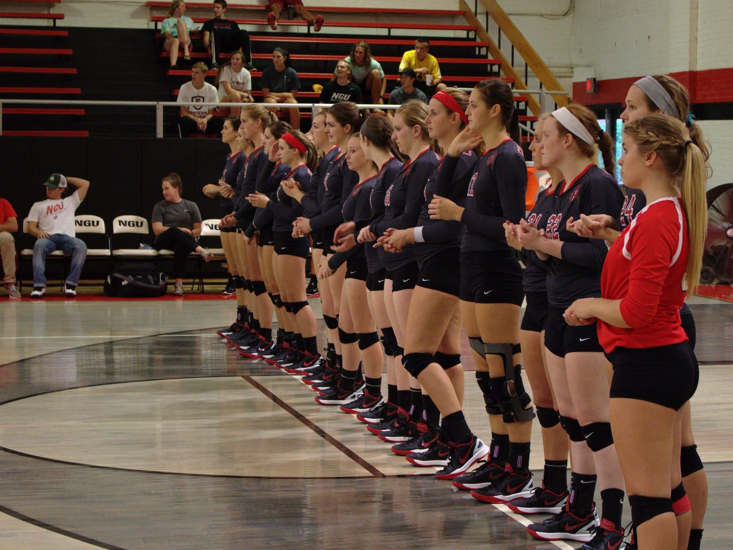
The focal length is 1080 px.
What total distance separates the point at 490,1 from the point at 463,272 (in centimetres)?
1679

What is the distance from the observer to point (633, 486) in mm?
3082

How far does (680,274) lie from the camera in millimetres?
3083

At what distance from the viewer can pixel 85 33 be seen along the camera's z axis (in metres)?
18.6

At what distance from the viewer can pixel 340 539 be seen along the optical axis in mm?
4054

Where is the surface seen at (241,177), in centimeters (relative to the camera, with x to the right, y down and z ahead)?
(-103, -81, 896)

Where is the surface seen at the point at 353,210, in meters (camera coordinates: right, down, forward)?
(-0.07, -0.38, 6.26)

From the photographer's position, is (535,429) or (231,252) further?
(231,252)

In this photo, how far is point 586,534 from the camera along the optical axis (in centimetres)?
403

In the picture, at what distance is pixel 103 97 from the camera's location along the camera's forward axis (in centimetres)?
1771

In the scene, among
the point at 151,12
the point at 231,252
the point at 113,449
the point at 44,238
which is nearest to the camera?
the point at 113,449

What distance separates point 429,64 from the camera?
1711 centimetres

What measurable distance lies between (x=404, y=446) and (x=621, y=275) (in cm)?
251

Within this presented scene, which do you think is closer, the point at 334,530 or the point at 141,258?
the point at 334,530

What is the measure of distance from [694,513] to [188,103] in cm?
1162

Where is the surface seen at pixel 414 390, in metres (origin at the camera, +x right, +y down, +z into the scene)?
(0.26, 0.61, 5.68)

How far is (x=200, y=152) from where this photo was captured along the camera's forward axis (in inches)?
556

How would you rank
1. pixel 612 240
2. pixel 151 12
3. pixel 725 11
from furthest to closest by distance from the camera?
1. pixel 151 12
2. pixel 725 11
3. pixel 612 240

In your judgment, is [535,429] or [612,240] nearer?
[612,240]

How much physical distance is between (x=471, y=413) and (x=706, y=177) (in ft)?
11.0

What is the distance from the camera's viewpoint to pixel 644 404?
3.01 m

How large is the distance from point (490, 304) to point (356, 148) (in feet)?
6.33

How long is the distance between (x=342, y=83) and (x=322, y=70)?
3.30m
